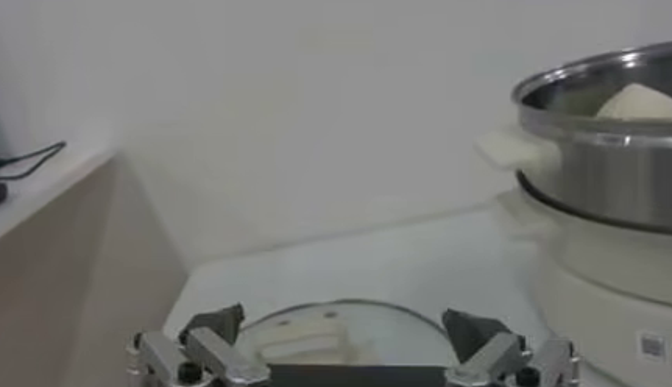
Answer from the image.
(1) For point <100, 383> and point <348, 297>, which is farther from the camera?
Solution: point <100, 383>
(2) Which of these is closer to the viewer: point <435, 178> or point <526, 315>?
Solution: point <526, 315>
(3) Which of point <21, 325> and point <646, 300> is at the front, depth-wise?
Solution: point <646, 300>
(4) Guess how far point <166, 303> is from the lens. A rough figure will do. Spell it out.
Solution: eight hundred twelve millimetres
